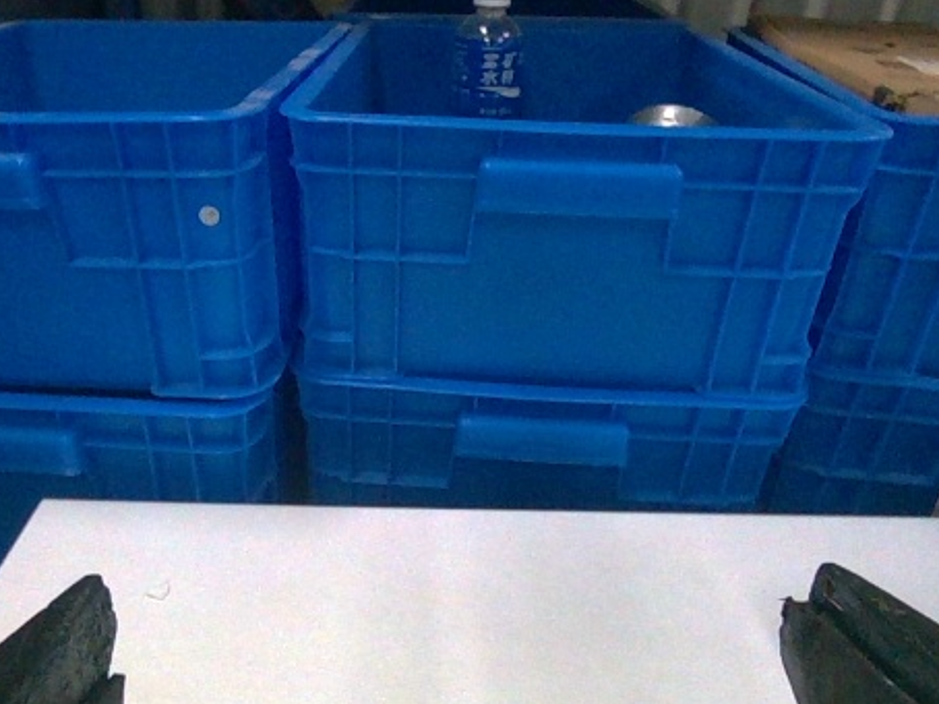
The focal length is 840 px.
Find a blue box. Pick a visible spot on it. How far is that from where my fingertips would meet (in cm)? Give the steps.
Where the fingertips would meet: pixel (460, 587), depth ≈ 10.0 cm
Blue box: pixel (565, 247), depth ≈ 45.6 cm
Forward = object depth − fingertip depth = 45.6 − 10.0 = 35.6 cm
Right of the fingertips ≈ 8.8 cm
Down from the fingertips ≈ -10.5 cm
Straight-line distance = √(forward² + right² + down²) = √(35.6² + 8.8² + (-10.5)²) = 38.1 cm
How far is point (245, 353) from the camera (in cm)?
46.6
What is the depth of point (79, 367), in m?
0.48
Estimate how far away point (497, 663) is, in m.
0.39
